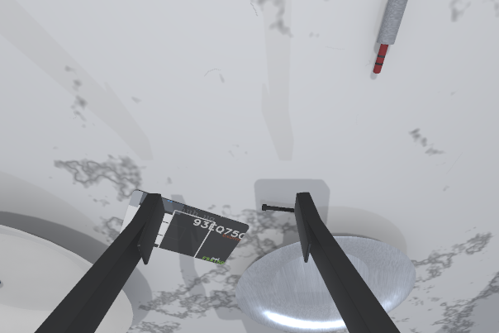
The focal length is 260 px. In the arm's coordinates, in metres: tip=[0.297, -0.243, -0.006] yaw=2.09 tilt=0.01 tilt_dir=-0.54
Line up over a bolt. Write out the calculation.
Bolt: pixel (277, 208)
Spot straight below the gripper: (231, 177)
Error right in the image ~ 0.031 m
Error up in the image ~ -0.025 m
Image right, in the arm's axes = (cos(yaw), sin(yaw)) = (cos(2.09), sin(2.09)) = (-0.496, 0.868)
Image up, in the arm's axes = (-sin(yaw), cos(yaw)) = (-0.868, -0.496)
Move = error right * image right + error up * image up = 0.031 * (-0.496, 0.868) + (-0.025) * (-0.868, -0.496) = (0.006, 0.039) m
Goal = tip + move = (0.297, -0.243) + (0.006, 0.039) = (0.303, -0.204) m
Distance to move = sqrt(0.006**2 + 0.039**2) = 0.039 m
Lined up before the move (within 0.02 m)? 0.039 >= 0.02, so no
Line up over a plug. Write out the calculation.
Plug: pixel (392, 20)
Spot straight below the gripper: (231, 177)
Error right in the image ~ 0.073 m
Error up in the image ~ 0.094 m
Image right, in the arm's axes = (cos(yaw), sin(yaw)) = (cos(2.09), sin(2.09)) = (-0.496, 0.868)
Image up, in the arm's axes = (-sin(yaw), cos(yaw)) = (-0.868, -0.496)
Move = error right * image right + error up * image up = 0.073 * (-0.496, 0.868) + 0.094 * (-0.868, -0.496) = (-0.118, 0.017) m
Goal = tip + move = (0.297, -0.243) + (-0.118, 0.017) = (0.179, -0.226) m
Distance to move = sqrt((-0.118)**2 + 0.017**2) = 0.119 m
Lined up before the move (within 0.02 m)? 0.119 >= 0.02, so no
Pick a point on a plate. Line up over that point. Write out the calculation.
Plate: pixel (304, 292)
Spot straight below the gripper: (231, 177)
Error right in the image ~ 0.064 m
Error up in the image ~ -0.134 m
Image right, in the arm's axes = (cos(yaw), sin(yaw)) = (cos(2.09), sin(2.09)) = (-0.496, 0.868)
Image up, in the arm's axes = (-sin(yaw), cos(yaw)) = (-0.868, -0.496)
Move = error right * image right + error up * image up = 0.064 * (-0.496, 0.868) + (-0.134) * (-0.868, -0.496) = (0.085, 0.122) m
Goal = tip + move = (0.297, -0.243) + (0.085, 0.122) = (0.382, -0.121) m
Distance to move = sqrt(0.085**2 + 0.122**2) = 0.149 m
Lined up before the move (within 0.02 m)? 0.149 >= 0.02, so no
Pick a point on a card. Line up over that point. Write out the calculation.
Card: pixel (192, 230)
Spot straight below the gripper: (231, 177)
Error right in the image ~ -0.031 m
Error up in the image ~ -0.050 m
Image right, in the arm's axes = (cos(yaw), sin(yaw)) = (cos(2.09), sin(2.09)) = (-0.496, 0.868)
Image up, in the arm's axes = (-sin(yaw), cos(yaw)) = (-0.868, -0.496)
Move = error right * image right + error up * image up = -0.031 * (-0.496, 0.868) + (-0.050) * (-0.868, -0.496) = (0.059, -0.002) m
Goal = tip + move = (0.297, -0.243) + (0.059, -0.002) = (0.356, -0.245) m
Distance to move = sqrt(0.059**2 + (-0.002)**2) = 0.059 m
Lined up before the move (within 0.02 m)? 0.059 >= 0.02, so no
